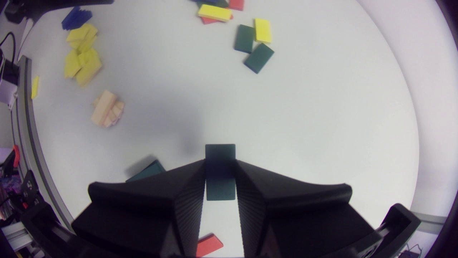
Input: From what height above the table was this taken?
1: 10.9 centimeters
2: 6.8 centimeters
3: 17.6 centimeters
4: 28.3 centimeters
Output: 3: 17.6 centimeters
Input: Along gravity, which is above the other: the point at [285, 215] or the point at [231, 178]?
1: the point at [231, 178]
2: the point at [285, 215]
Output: 2: the point at [285, 215]
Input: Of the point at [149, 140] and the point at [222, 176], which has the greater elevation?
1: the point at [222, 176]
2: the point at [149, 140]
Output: 1: the point at [222, 176]
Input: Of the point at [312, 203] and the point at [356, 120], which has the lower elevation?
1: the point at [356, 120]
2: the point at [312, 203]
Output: 1: the point at [356, 120]
